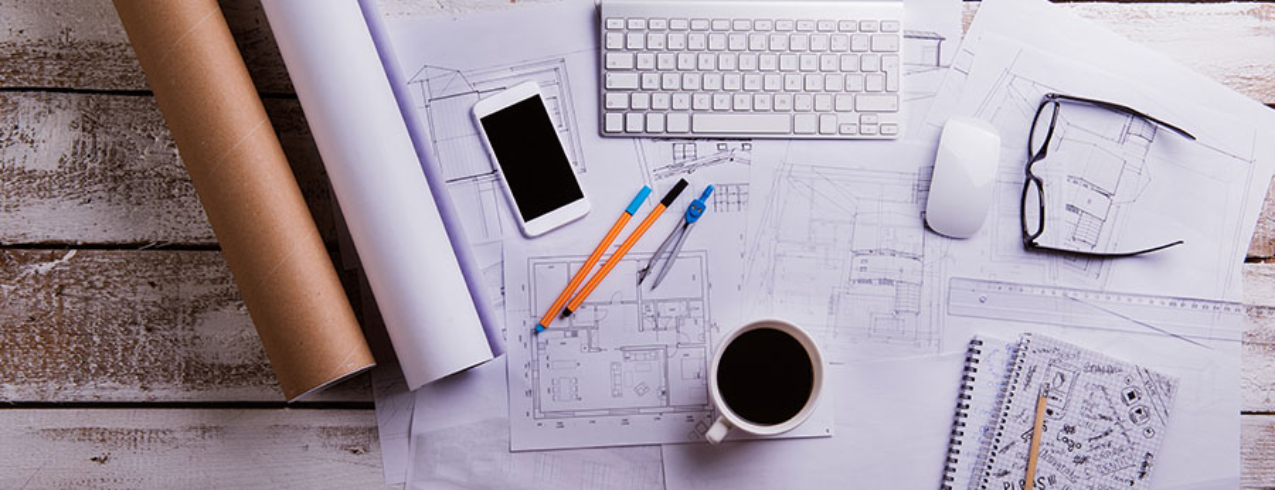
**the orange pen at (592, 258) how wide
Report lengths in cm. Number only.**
0.8

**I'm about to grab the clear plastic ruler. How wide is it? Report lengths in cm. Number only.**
3.2

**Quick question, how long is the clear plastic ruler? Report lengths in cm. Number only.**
28.1

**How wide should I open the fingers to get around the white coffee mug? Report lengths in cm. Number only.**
9.4

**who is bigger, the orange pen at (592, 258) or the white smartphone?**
orange pen

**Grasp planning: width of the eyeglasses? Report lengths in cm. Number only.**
14.6

